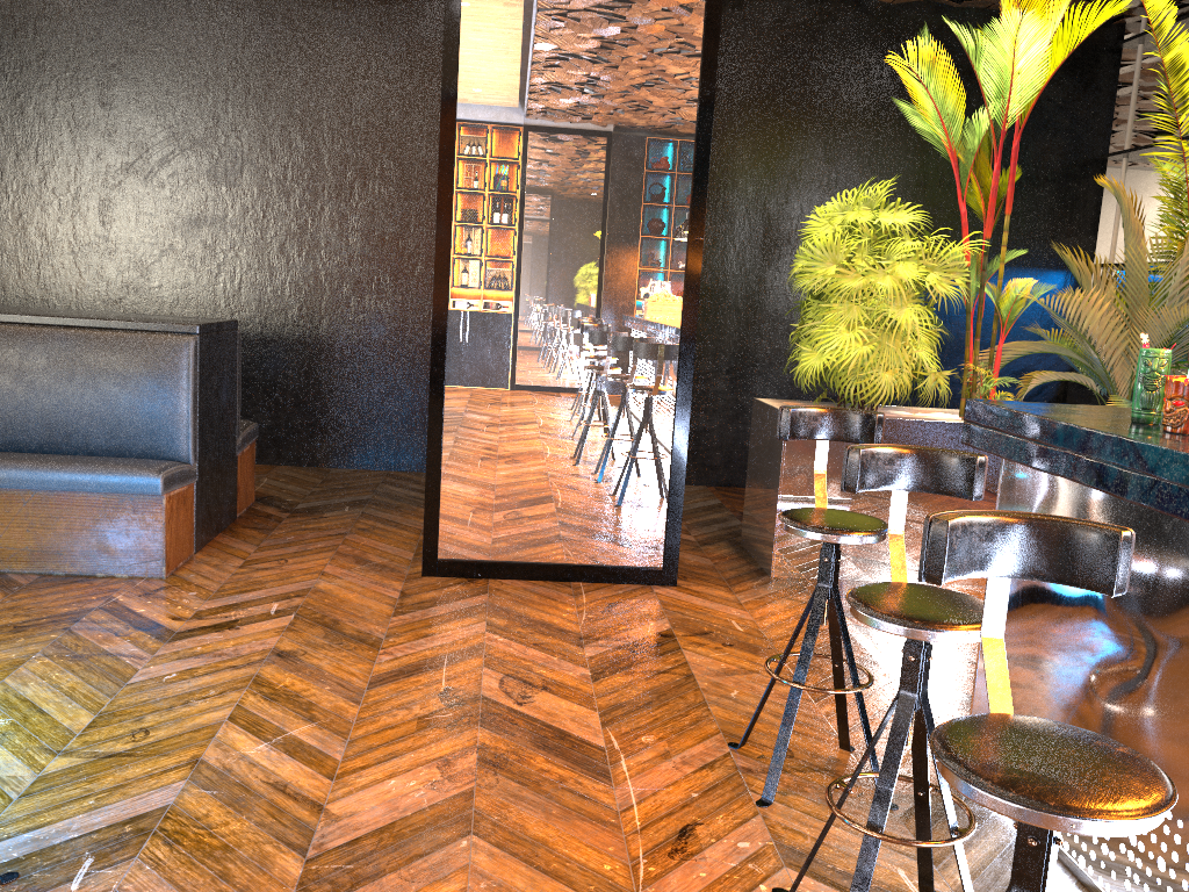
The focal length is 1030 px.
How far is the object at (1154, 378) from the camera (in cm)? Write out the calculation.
Edges: (1147, 334), (1135, 422)
Real size ≈ 23.3 cm
Size in pixels = √((1147 − 1135)² + (422 − 334)²) = 89 px
Distance = focal length × real size / size in pixels = 1030 × 23.3 / 89 = 269.7 cm
